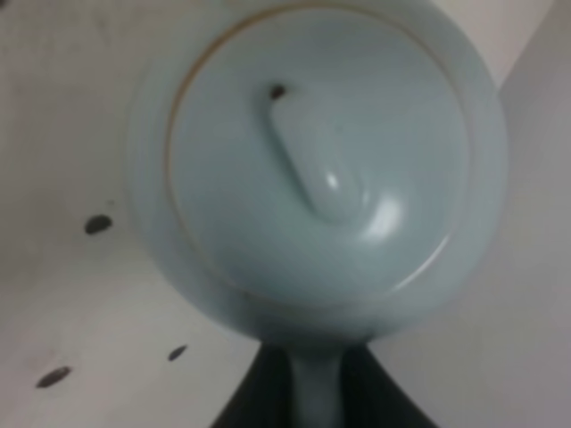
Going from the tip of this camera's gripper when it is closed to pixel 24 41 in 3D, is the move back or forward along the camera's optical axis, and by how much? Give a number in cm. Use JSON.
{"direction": "forward", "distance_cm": 3.3}

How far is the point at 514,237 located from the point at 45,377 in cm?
34.7

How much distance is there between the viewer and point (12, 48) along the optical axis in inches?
6.00

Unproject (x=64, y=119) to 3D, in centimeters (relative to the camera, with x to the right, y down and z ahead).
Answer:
(-7.1, -3.1, 17.5)

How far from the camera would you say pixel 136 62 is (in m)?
0.18

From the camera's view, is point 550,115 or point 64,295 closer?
point 64,295

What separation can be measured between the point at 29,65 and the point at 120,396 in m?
0.10

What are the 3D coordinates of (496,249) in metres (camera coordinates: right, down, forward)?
(0.167, 0.027, 0.439)

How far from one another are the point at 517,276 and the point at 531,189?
69mm

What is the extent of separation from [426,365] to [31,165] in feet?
1.27

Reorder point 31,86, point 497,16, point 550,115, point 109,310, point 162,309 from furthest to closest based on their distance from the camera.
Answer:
point 550,115 → point 497,16 → point 162,309 → point 109,310 → point 31,86

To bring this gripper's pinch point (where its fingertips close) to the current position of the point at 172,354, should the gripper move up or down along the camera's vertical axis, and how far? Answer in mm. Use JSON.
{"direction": "down", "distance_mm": 46}

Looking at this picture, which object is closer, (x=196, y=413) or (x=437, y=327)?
(x=196, y=413)

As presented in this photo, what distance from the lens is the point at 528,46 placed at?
0.42 m

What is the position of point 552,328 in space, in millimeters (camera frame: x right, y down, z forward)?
(202, 86, 418)

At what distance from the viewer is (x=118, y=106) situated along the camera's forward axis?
0.610 ft

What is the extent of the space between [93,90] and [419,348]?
0.38 m

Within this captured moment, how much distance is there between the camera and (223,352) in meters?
0.34

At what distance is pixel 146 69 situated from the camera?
0.18 m

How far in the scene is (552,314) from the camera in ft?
1.37

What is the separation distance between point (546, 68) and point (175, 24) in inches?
13.18

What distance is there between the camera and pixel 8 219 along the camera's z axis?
18.2cm

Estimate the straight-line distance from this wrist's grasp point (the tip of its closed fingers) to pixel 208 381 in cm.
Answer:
24.3

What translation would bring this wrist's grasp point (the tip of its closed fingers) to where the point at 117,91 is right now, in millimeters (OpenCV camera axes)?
(-59, -71, 62)

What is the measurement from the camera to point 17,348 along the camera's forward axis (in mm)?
217

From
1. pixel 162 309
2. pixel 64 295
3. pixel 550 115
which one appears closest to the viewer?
pixel 64 295

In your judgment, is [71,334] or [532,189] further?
[532,189]
